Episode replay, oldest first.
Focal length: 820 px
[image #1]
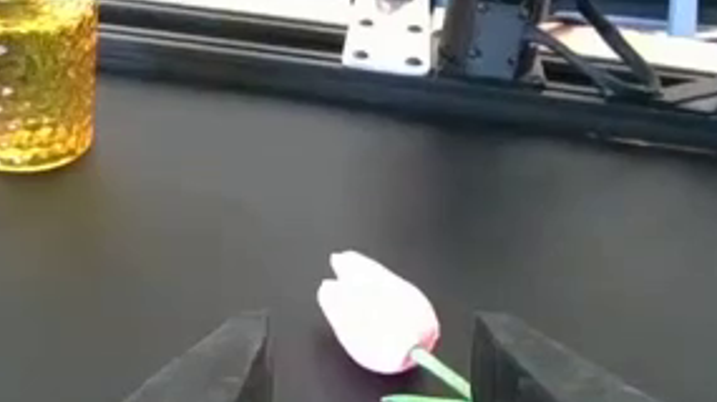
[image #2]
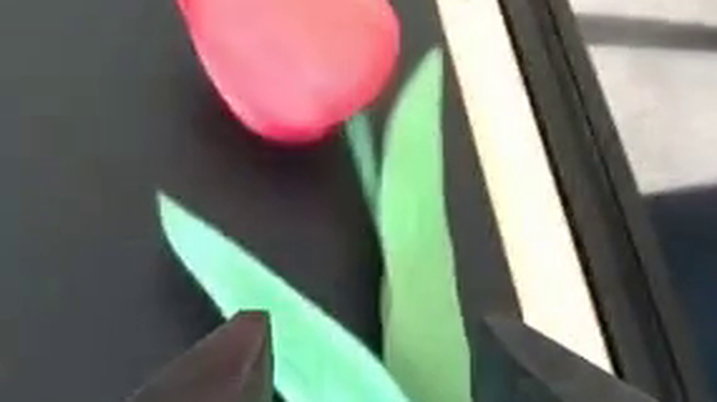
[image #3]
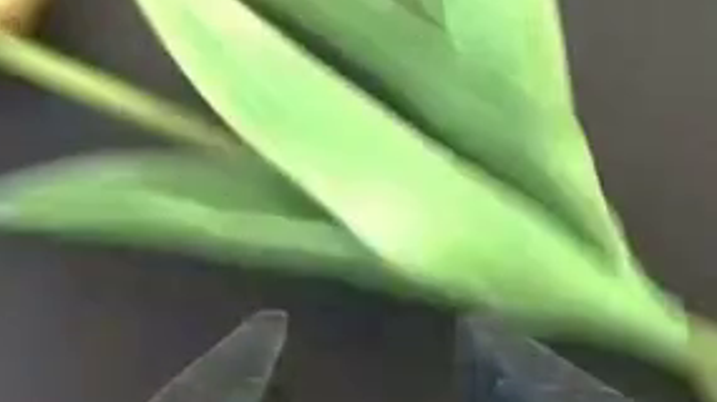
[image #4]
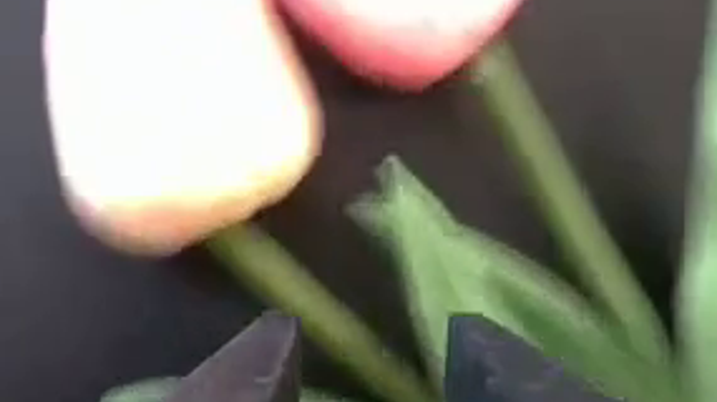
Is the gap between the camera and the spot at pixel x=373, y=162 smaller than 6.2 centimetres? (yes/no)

no

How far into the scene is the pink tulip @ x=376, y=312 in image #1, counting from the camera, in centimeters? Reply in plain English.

Maybe 28.1 centimetres.

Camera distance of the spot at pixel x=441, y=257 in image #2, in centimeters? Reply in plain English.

Roughly 16.0 centimetres from the viewpoint.

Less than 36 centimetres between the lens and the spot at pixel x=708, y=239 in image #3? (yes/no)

yes

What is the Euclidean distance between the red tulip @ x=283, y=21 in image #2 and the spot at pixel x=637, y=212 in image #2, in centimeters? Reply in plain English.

My estimate is 9.4 centimetres.

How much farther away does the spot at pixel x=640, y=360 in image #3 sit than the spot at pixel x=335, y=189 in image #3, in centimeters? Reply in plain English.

The spot at pixel x=640, y=360 in image #3 is farther by 2.0 centimetres.

